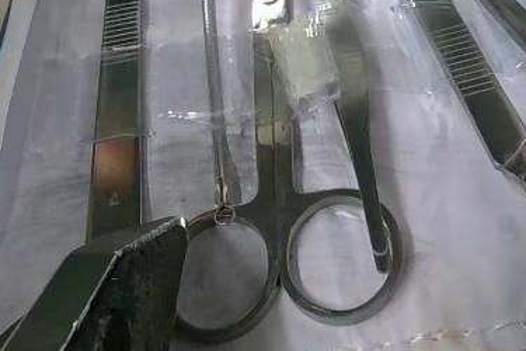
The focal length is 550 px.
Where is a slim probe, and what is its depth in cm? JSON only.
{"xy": [211, 65], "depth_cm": 12.5}
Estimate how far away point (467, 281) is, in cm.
9.4
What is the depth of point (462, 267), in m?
0.10
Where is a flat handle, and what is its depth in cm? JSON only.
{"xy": [115, 80], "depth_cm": 12.3}
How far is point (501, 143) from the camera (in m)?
0.11
